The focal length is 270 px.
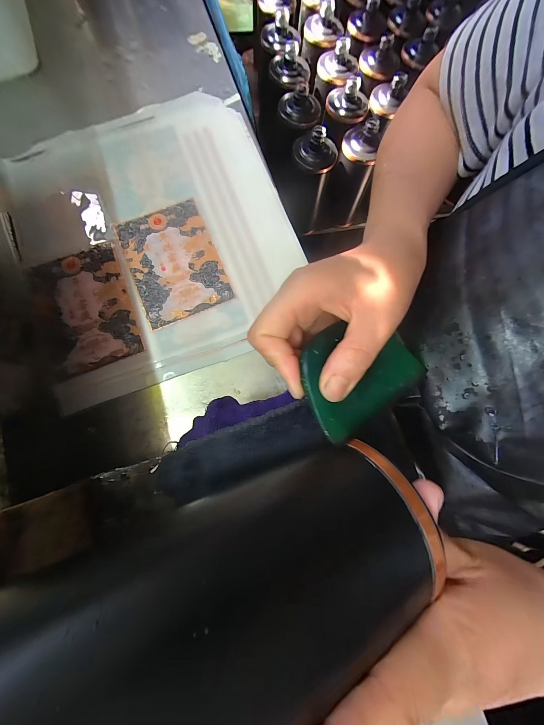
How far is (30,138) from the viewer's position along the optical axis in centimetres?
35.1

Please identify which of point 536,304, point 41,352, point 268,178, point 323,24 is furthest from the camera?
point 323,24

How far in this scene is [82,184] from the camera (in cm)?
31.5

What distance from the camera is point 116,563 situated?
97mm

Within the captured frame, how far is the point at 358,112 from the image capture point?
1.733 ft

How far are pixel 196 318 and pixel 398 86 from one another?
2.107 ft

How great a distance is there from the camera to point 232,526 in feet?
0.371

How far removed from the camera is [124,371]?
277mm

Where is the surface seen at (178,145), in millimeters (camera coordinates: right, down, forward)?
(-115, -266, 332)

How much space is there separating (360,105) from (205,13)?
1.023 feet

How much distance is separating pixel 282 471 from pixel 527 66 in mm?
275

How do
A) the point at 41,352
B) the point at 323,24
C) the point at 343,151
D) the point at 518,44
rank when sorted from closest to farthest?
the point at 518,44, the point at 41,352, the point at 343,151, the point at 323,24

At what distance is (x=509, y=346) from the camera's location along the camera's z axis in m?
0.156

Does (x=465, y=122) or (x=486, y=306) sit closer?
(x=486, y=306)

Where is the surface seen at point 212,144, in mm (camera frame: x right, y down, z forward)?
(-72, -265, 327)

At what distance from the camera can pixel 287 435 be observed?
6.57 inches

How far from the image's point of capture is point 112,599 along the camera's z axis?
8.7 cm

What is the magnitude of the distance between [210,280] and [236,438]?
19.4 centimetres

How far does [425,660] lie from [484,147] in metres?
0.307

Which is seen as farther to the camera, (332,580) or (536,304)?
(536,304)

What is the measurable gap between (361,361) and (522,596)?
12.4 cm

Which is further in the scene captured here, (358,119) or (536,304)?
(358,119)

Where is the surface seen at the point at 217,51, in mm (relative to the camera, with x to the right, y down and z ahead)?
(-71, -403, 350)
